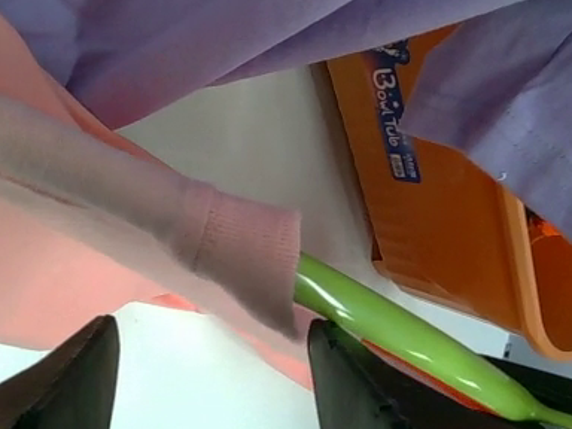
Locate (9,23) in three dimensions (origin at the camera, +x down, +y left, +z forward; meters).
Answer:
(-0.091, 0.131, 0.270)

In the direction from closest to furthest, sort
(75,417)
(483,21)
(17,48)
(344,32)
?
(75,417)
(344,32)
(483,21)
(17,48)

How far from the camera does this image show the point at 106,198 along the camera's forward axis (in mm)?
119

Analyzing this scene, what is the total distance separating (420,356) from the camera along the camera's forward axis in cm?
15.1

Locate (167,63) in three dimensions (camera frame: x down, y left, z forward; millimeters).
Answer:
(-63, 50, 246)

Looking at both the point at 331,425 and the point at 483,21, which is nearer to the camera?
the point at 331,425

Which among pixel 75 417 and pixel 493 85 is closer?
pixel 75 417

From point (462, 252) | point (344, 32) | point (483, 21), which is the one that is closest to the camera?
point (344, 32)

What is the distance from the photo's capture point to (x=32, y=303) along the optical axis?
26.7 cm

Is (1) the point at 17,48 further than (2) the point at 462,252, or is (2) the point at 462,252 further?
(2) the point at 462,252

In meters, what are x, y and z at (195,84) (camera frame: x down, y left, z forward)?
(-0.054, 0.038, 0.243)

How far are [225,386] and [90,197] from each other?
0.36 m

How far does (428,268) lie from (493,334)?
0.923 ft

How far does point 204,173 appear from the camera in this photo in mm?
421

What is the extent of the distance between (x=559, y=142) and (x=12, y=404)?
0.19m

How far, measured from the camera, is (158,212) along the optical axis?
0.396ft

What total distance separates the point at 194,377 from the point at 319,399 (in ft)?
1.05

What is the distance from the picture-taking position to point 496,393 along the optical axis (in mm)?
168

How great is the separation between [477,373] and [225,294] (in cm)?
7.6

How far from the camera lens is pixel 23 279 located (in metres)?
0.26

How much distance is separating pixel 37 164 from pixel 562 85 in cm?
17.2

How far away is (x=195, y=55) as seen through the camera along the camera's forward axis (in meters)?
0.23

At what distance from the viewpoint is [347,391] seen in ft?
0.35
